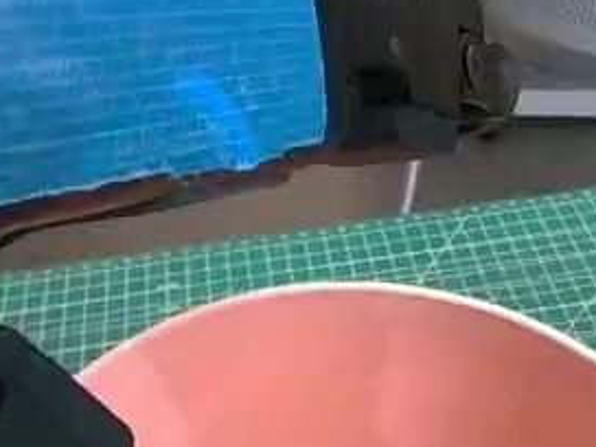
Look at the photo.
[INFO] the surface at (568,66) depth (from camera): 1044 millimetres.
[INFO] the surface at (594,334) depth value: 374 millimetres.
[INFO] depth difference (the surface at (285,261) farther than the surface at (237,334)): 152 millimetres.
[INFO] 3D dist the surface at (285,423) to the surface at (520,445): 77 millimetres.
